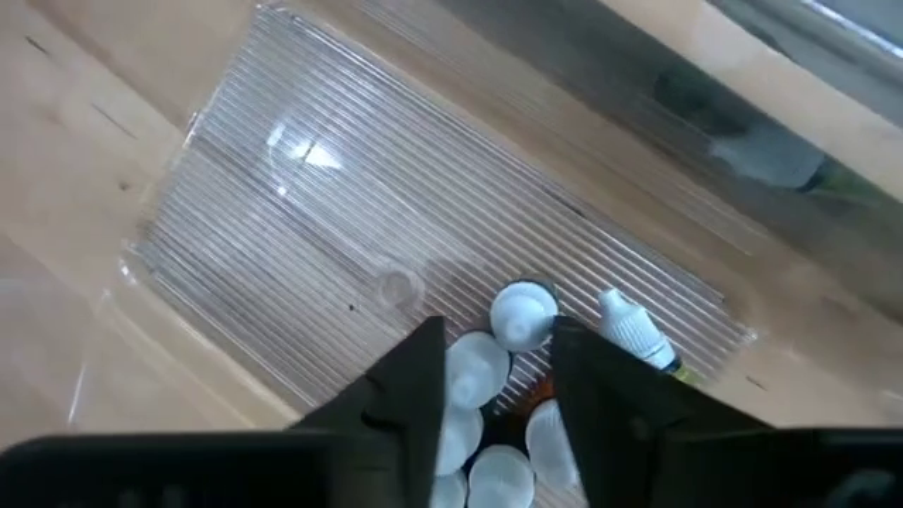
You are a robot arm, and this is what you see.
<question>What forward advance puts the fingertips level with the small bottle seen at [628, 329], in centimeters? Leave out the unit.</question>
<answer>2.9</answer>
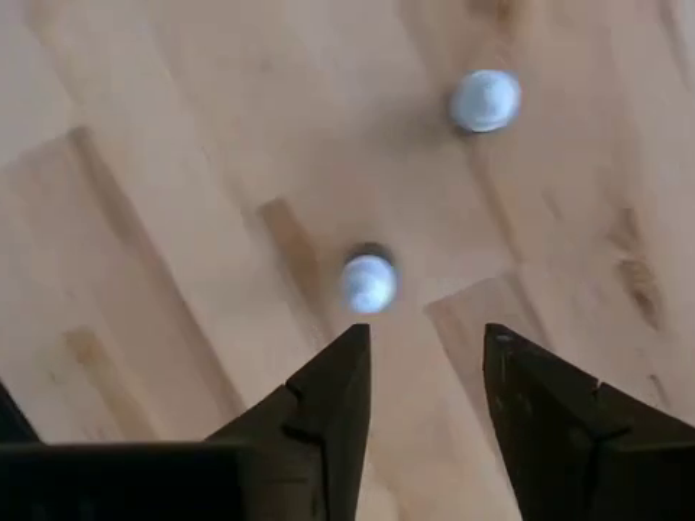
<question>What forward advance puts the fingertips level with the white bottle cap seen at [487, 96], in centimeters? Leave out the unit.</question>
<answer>5.0</answer>
